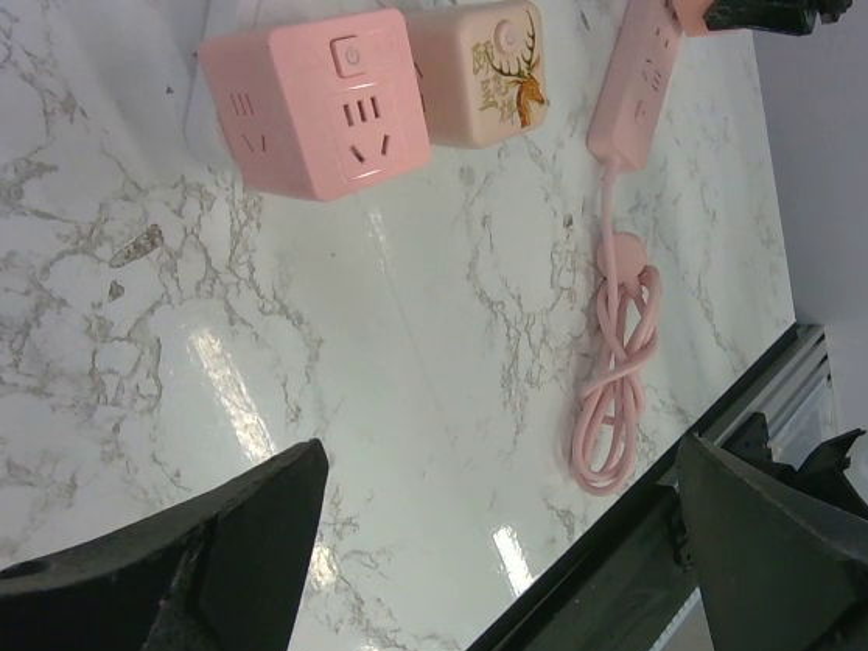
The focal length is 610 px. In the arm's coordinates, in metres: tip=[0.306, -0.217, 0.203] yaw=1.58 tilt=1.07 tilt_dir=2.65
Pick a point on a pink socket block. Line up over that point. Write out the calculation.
Pink socket block: at (316, 100)
Going straight down, the gripper lands at: (239, 414)
Error right in the picture ≈ -0.005 m, ignoring height (the point only appears right of the landing spot because of the viewpoint)
Error up in the picture ≈ 0.116 m
Picture right, in the arm's axes = (cos(yaw), sin(yaw)) = (cos(1.58), sin(1.58)) = (-0.009, 1.000)
Picture up, in the arm's axes = (-sin(yaw), cos(yaw)) = (-1.000, -0.009)
Move = error right · picture right + error up · picture up = -0.005 · (-0.009, 1.000) + 0.116 · (-1.000, -0.009) = (-0.116, -0.006) m
New position = tip + move = (0.306, -0.217) + (-0.116, -0.006) = (0.190, -0.223) m
Distance to move = √((-0.116)² + (-0.006)²) = 0.116 m
Lined up already (within 0.02 m)? 0.116 ≥ 0.02, so no
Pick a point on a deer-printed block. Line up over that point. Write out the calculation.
Deer-printed block: at (478, 53)
Going straight down, the gripper lands at: (239, 414)
Error right in the picture ≈ 0.067 m
Error up in the picture ≈ 0.157 m
Picture right, in the arm's axes = (cos(yaw), sin(yaw)) = (cos(1.58), sin(1.58)) = (-0.009, 1.000)
Picture up, in the arm's axes = (-sin(yaw), cos(yaw)) = (-1.000, -0.009)
Move = error right · picture right + error up · picture up = 0.067 · (-0.009, 1.000) + 0.157 · (-1.000, -0.009) = (-0.158, 0.066) m
New position = tip + move = (0.306, -0.217) + (-0.158, 0.066) = (0.148, -0.151) m
Distance to move = √((-0.158)² + 0.066²) = 0.171 m
Lined up already (within 0.02 m)? 0.171 ≥ 0.02, so no
